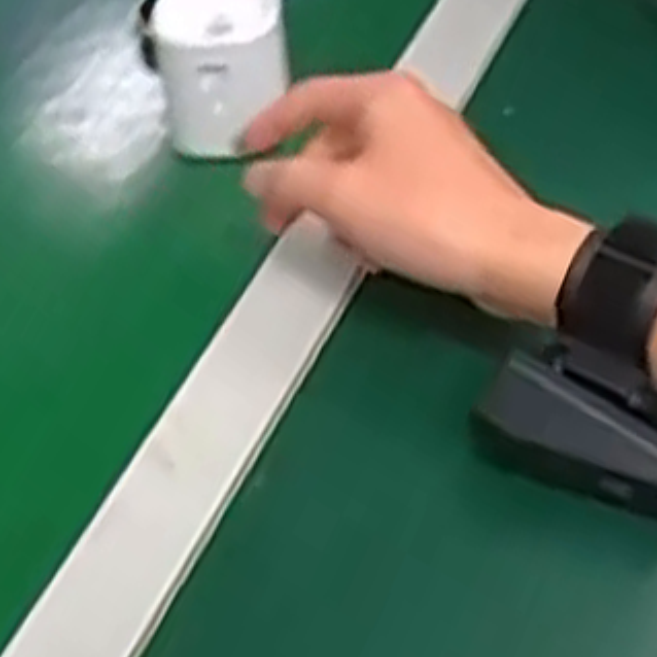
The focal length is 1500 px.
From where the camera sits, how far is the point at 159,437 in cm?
55.6

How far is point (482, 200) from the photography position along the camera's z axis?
0.53 m

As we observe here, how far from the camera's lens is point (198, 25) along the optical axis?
68.2 cm

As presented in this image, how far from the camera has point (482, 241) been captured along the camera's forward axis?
0.52m

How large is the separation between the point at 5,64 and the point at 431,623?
587 millimetres

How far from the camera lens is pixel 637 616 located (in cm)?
49.2

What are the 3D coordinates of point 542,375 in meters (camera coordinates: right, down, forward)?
(0.073, 0.016, 0.511)

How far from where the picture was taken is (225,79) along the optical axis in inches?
26.41

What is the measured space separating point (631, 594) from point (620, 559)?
0.56 inches

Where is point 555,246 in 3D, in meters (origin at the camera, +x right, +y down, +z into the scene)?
(0.078, -0.028, 0.512)

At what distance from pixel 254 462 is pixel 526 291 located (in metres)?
0.12

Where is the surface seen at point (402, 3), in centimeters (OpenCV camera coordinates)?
(5.5, -24.3, 110.2)

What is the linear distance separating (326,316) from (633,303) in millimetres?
133

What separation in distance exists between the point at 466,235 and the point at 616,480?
0.10 meters

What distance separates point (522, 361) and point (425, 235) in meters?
0.06

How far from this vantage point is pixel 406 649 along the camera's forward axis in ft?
1.63

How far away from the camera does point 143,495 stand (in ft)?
1.76

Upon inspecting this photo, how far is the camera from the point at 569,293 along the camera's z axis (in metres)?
0.51
